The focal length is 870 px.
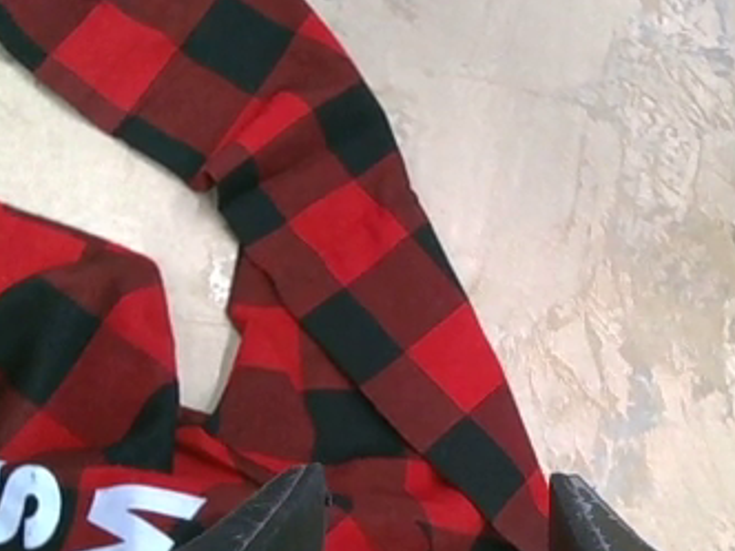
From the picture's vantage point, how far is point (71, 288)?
0.333 meters

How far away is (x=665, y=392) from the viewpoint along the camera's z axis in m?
0.419

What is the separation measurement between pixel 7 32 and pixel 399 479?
24.5 cm

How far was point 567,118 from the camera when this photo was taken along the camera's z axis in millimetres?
469

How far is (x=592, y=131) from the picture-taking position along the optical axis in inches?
18.54

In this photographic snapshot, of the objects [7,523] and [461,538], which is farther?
[461,538]

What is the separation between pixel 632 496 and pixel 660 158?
19.7cm

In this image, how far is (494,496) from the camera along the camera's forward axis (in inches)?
13.62

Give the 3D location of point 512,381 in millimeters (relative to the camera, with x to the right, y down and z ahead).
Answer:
(68, 50, 397)

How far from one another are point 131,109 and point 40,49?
4.2 cm

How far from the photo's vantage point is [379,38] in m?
0.451

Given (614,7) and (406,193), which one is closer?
(406,193)

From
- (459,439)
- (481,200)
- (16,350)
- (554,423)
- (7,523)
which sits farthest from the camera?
(481,200)

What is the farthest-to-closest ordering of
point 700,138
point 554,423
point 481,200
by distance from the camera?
point 700,138, point 481,200, point 554,423

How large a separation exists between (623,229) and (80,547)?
0.310m

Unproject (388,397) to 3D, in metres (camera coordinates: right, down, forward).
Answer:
(0.009, 0.051, 0.360)

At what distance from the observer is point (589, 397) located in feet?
1.330

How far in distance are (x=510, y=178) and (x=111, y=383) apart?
22.3 centimetres

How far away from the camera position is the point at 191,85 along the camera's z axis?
15.88 inches

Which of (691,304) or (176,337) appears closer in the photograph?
(176,337)

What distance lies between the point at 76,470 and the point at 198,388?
8.3 cm

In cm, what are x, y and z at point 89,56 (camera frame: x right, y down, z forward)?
(-11.6, -9.2, 39.0)

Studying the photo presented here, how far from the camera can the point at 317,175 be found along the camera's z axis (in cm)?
39.8
